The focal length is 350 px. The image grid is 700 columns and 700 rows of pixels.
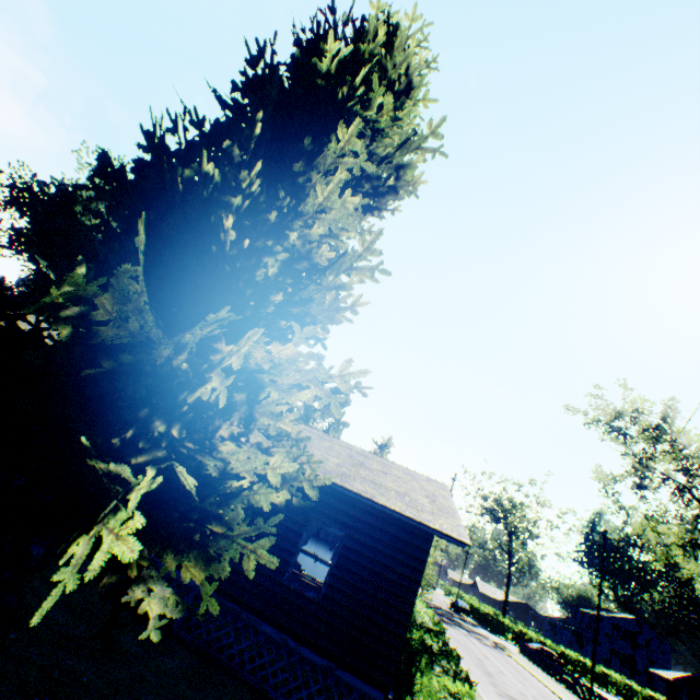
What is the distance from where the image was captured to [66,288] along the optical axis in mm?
4328

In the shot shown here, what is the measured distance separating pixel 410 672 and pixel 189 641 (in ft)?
17.2

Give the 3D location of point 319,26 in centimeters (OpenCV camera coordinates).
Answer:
(-85, -910, 985)

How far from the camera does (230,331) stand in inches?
305

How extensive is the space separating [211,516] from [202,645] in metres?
5.40

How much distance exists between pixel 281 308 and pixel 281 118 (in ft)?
16.6

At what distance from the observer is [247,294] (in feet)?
25.4

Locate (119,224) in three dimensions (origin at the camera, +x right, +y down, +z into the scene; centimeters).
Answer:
(-546, -297, 830)

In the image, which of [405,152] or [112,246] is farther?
[405,152]

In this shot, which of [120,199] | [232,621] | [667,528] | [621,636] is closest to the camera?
[120,199]

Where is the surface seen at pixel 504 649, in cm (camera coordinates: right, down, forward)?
(1599, 3090, 3616)

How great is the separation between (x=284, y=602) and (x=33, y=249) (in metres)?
27.8

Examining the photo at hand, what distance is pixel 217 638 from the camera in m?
9.19

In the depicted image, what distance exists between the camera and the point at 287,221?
7781mm

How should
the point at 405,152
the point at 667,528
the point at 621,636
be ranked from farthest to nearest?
1. the point at 621,636
2. the point at 667,528
3. the point at 405,152

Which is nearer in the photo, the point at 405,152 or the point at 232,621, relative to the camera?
the point at 232,621

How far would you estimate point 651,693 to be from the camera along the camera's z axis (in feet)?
146

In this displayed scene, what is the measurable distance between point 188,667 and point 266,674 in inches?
88.0

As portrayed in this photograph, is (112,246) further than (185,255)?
Yes

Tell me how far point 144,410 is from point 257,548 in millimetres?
2788

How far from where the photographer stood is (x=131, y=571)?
17.1 ft

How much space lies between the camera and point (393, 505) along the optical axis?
327 inches

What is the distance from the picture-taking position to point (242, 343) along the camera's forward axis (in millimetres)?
4910
